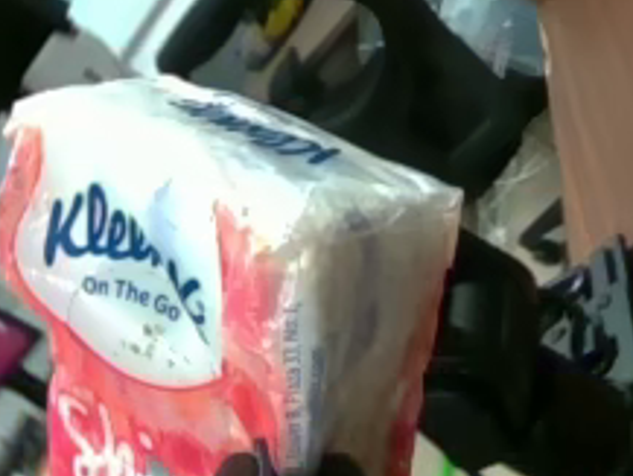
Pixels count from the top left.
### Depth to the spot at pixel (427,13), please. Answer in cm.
Approximately 158.7cm

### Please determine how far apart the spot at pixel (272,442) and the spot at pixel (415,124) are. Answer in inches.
Approximately 63.7in

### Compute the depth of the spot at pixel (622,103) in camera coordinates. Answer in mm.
Approximately 695mm

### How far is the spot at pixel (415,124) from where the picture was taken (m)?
Approximately 1.689m

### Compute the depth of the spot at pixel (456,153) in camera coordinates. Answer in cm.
Approximately 172.5cm

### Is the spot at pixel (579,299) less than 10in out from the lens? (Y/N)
N

